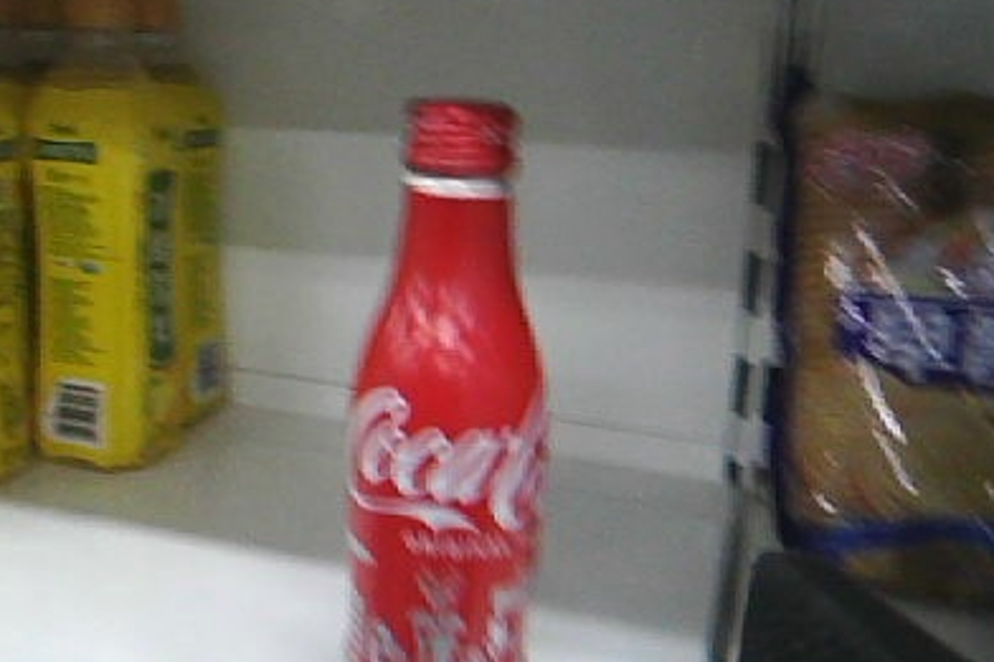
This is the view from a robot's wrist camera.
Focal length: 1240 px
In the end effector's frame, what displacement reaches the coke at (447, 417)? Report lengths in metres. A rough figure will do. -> Right: 0.03 m, down: 0.06 m, forward: 0.18 m.
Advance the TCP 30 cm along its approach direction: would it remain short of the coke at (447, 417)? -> No.
